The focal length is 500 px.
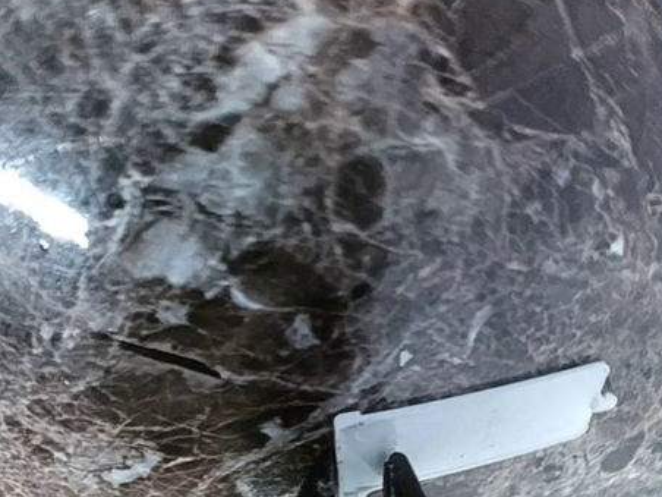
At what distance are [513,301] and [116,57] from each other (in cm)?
7.4

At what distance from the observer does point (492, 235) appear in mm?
77

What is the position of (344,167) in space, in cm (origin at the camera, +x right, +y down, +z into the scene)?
(0.2, -1.1, 6.8)

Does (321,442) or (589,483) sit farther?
(589,483)

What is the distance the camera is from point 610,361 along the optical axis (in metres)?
0.099

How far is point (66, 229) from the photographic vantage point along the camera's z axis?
0.065 m

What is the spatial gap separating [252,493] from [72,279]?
0.059 m

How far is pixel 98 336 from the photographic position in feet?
0.240

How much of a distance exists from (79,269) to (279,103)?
0.038 m

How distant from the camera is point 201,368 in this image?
3.12 inches

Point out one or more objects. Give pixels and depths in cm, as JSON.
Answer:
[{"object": "white battery cover", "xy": [489, 427], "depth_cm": 9.9}]

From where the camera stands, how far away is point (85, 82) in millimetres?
56

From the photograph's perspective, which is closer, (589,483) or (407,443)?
(407,443)

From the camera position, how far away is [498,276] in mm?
81

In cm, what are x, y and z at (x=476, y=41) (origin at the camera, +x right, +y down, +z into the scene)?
(2.0, -2.8, 6.2)

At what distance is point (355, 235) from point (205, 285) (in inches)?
0.91

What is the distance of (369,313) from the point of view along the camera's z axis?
0.080 meters

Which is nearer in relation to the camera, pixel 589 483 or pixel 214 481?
pixel 214 481
